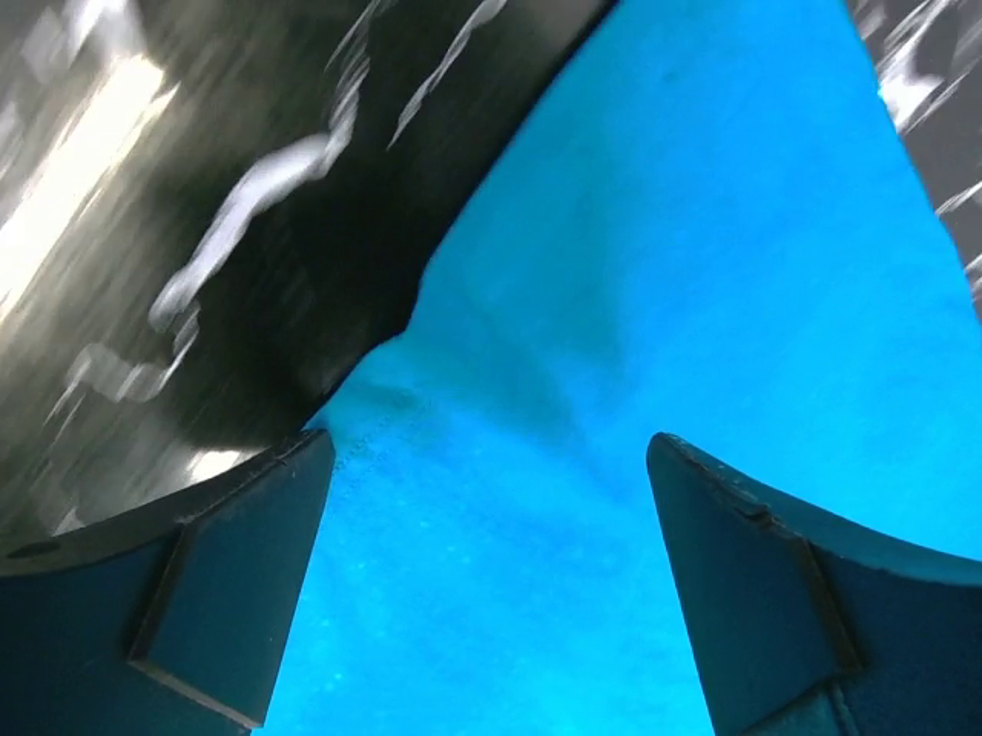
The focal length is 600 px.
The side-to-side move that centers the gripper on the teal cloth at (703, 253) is 5.8 cm right.
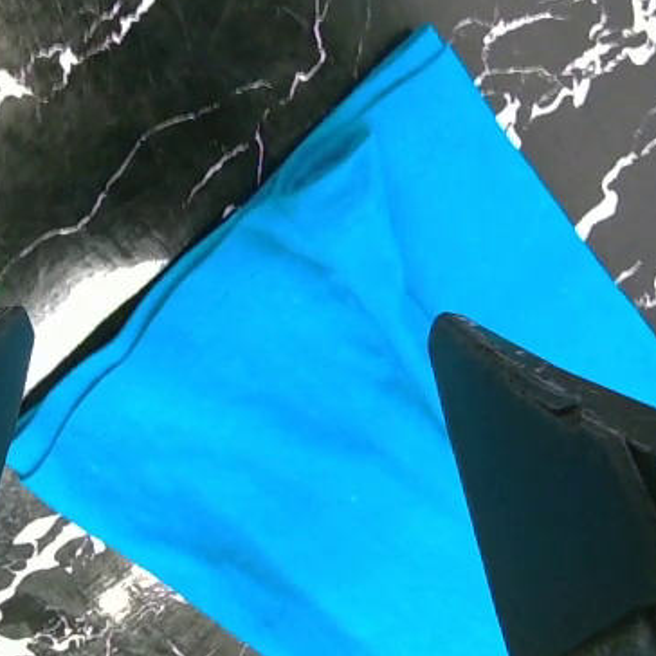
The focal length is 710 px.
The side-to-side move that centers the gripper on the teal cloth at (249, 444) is 0.6 cm right.
